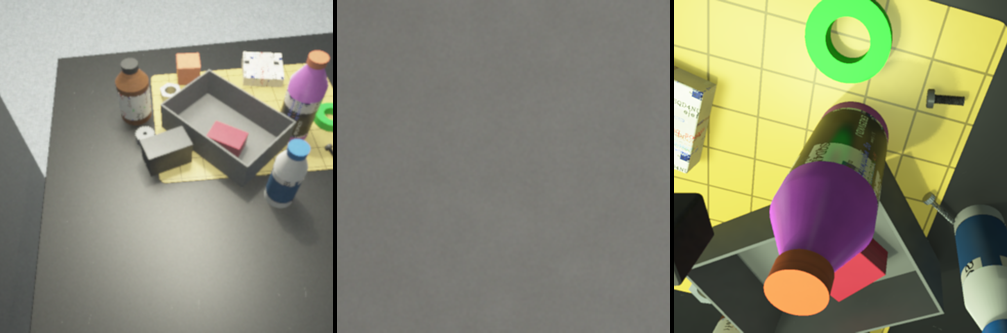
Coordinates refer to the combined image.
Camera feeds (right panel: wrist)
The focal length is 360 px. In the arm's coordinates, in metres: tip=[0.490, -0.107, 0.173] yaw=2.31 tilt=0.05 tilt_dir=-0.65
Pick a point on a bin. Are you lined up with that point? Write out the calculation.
Bin: pixel (850, 315)
Spot straight below the gripper: (907, 54)
Error right in the picture ≈ -0.050 m
Error up in the picture ≈ -0.255 m
Picture right, in the arm's axes = (cos(yaw), sin(yaw)) = (cos(2.31), sin(2.31)) = (-0.674, 0.739)
Picture up, in the arm's axes = (-sin(yaw), cos(yaw)) = (-0.739, -0.674)
Move = error right · picture right + error up · picture up = -0.050 · (-0.674, 0.739) + (-0.255) · (-0.739, -0.674) = (0.222, 0.135) m
Target = tip + move = (0.490, -0.107) + (0.222, 0.135) = (0.712, 0.028) m
Distance to move = √(0.222² + 0.135²) = 0.260 m
Lined up (within 0.02 m)? 0.260 ≥ 0.02, so no
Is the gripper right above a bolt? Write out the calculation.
Bolt: pixel (942, 99)
Spot straight below the gripper: (907, 54)
Error right in the picture ≈ 0.028 m
Error up in the picture ≈ -0.032 m
Picture right, in the arm's axes = (cos(yaw), sin(yaw)) = (cos(2.31), sin(2.31)) = (-0.674, 0.739)
Picture up, in the arm's axes = (-sin(yaw), cos(yaw)) = (-0.739, -0.674)
Move = error right · picture right + error up · picture up = 0.028 · (-0.674, 0.739) + (-0.032) · (-0.739, -0.674) = (0.005, 0.042) m
Target = tip + move = (0.490, -0.107) + (0.005, 0.042) = (0.495, -0.065) m
Distance to move = √(0.005² + 0.042²) = 0.042 m
Lined up (within 0.02 m)? 0.042 ≥ 0.02, so no
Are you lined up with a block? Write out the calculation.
Block: pixel (860, 271)
Spot straight below the gripper: (907, 54)
Error right in the picture ≈ -0.038 m
Error up in the picture ≈ -0.196 m
Picture right, in the arm's axes = (cos(yaw), sin(yaw)) = (cos(2.31), sin(2.31)) = (-0.674, 0.739)
Picture up, in the arm's axes = (-sin(yaw), cos(yaw)) = (-0.739, -0.674)
Move = error right · picture right + error up · picture up = -0.038 · (-0.674, 0.739) + (-0.196) · (-0.739, -0.674) = (0.170, 0.104) m
Target = tip + move = (0.490, -0.107) + (0.170, 0.104) = (0.660, -0.003) m
Distance to move = √(0.170² + 0.104²) = 0.199 m
Lined up (within 0.02 m)? 0.199 ≥ 0.02, so no
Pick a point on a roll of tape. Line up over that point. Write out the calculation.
Roll of tape: pixel (831, 56)
Spot straight below the gripper: (907, 54)
Error right in the picture ≈ -0.055 m
Error up in the picture ≈ 0.001 m
Picture right, in the arm's axes = (cos(yaw), sin(yaw)) = (cos(2.31), sin(2.31)) = (-0.674, 0.739)
Picture up, in the arm's axes = (-sin(yaw), cos(yaw)) = (-0.739, -0.674)
Move = error right · picture right + error up · picture up = -0.055 · (-0.674, 0.739) + 0.001 · (-0.739, -0.674) = (0.036, -0.041) m
Target = tip + move = (0.490, -0.107) + (0.036, -0.041) = (0.526, -0.148) m
Distance to move = √(0.036² + (-0.041)²) = 0.055 m
Already lined up (within 0.02 m)? 0.055 ≥ 0.02, so no
